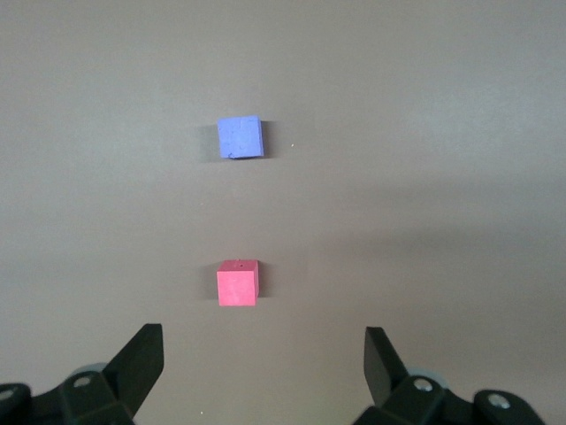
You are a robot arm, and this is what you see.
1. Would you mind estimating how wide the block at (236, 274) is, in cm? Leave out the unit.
6.5
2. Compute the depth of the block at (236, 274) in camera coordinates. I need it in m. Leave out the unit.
0.551
